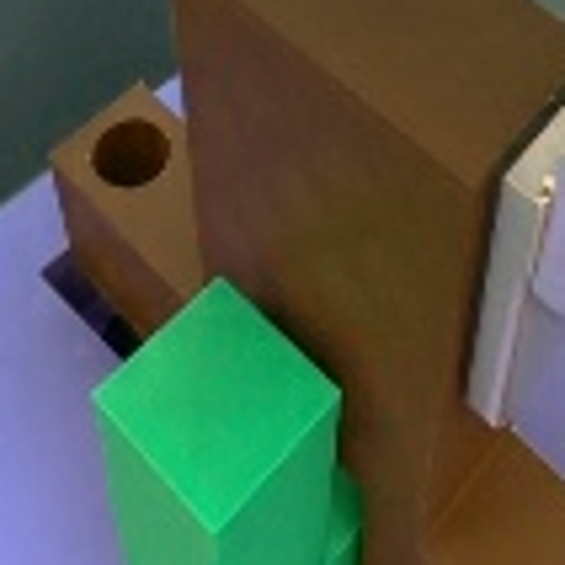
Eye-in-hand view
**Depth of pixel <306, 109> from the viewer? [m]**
~0.122 m

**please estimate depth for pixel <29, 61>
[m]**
~0.325 m

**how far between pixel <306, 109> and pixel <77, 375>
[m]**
~0.111 m

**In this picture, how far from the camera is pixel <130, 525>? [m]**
~0.152 m

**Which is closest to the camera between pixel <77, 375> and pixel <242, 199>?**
pixel <242, 199>

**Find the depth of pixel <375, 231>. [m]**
~0.121 m

